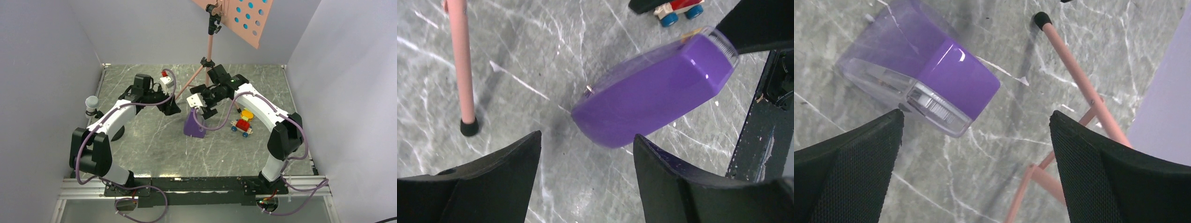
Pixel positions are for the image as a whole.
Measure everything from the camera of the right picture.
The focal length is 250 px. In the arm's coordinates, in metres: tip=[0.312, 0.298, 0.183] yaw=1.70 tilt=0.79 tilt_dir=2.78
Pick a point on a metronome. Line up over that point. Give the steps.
Metronome: at (932, 69)
Going straight down, the gripper lands at: (917, 74)
Offset right in the image ≈ -0.028 m, after correcting for the viewing angle (in raw pixels, the point is right of the landing spot)
Offset up in the image ≈ 0.032 m
Image right, in the arm's axes = (cos(yaw), sin(yaw)) = (cos(1.70), sin(1.70)) = (-0.129, 0.992)
Image up, in the arm's axes = (-sin(yaw), cos(yaw)) = (-0.992, -0.129)
Move = offset right · image right + offset up · image up = -0.028 · (-0.129, 0.992) + 0.032 · (-0.992, -0.129) = (-0.028, -0.032) m
New position = tip + move = (0.312, 0.298) + (-0.028, -0.032) = (0.284, 0.266) m
Length of the move = √((-0.028)² + (-0.032)²) = 0.043 m
Lined up already (within 0.02 m)? 0.043 ≥ 0.02, so no
